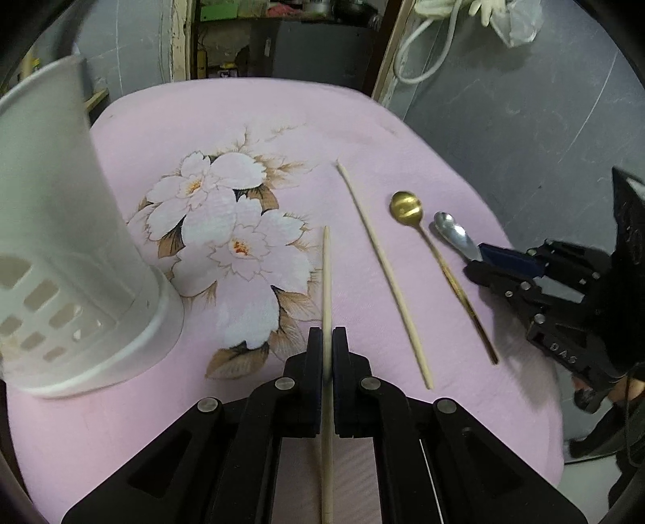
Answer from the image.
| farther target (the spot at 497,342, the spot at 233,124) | The spot at 233,124 |
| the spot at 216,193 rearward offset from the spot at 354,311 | 2.3 centimetres |
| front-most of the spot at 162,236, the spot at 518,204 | The spot at 162,236 |
